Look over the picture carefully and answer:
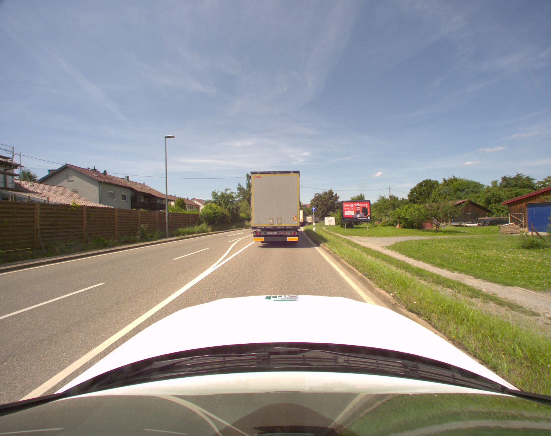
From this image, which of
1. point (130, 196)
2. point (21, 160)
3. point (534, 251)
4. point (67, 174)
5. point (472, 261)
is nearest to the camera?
point (472, 261)

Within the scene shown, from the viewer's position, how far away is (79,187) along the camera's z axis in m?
31.0

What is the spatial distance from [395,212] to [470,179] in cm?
3383

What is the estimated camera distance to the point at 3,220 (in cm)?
718

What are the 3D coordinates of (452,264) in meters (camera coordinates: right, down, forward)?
(6.52, 1.79, 7.79)

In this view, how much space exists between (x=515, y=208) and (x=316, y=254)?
32.0 meters

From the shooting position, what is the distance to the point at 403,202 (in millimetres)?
68488

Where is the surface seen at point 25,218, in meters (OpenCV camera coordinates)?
(-9.64, 0.07, 7.84)

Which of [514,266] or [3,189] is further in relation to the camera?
[3,189]

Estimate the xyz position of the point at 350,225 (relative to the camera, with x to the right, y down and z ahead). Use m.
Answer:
(12.29, 1.54, 35.77)

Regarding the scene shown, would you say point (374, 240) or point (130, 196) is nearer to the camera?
point (374, 240)

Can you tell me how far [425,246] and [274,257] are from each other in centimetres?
961

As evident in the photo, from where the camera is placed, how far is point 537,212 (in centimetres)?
2315

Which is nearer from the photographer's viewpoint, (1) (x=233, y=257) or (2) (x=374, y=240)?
(1) (x=233, y=257)

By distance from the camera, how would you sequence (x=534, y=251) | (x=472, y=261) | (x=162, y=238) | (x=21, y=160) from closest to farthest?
1. (x=472, y=261)
2. (x=534, y=251)
3. (x=162, y=238)
4. (x=21, y=160)

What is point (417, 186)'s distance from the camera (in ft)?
213

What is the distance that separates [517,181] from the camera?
1895 inches

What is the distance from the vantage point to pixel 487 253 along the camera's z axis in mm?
9282

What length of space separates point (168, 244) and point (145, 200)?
1449 inches

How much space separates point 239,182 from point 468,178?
56125mm

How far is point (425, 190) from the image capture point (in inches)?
2384

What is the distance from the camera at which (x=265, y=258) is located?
788 centimetres

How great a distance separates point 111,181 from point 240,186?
2798 cm
